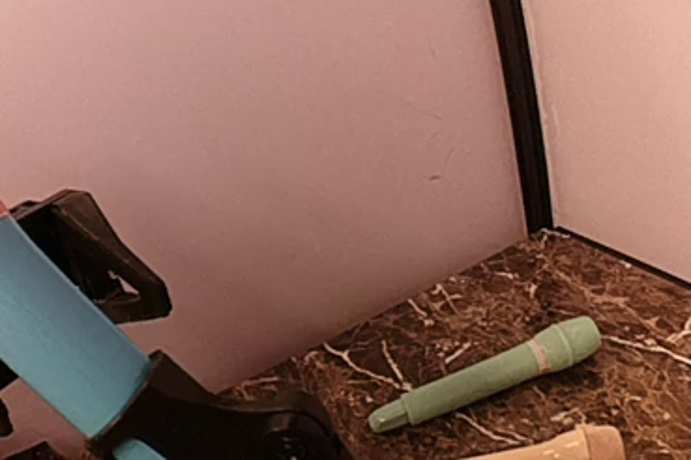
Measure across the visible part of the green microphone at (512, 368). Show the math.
Real span ~ 23.1 cm
Opposite edges: (376, 431), (597, 329)
Apparent span = sqrt((597 - 376)**2 + (431 - 329)**2) = 243 px
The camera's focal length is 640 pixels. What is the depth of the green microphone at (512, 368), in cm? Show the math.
Depth = focal length * real span / apparent span = 640 * 23.1 / 243 = 60.8 cm
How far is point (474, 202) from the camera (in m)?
0.86
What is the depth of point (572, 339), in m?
0.58
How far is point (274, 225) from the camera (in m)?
0.73
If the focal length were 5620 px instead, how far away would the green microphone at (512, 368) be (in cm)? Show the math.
Depth = focal length * real span / apparent span = 5620 * 23.1 / 243 = 534.2 cm
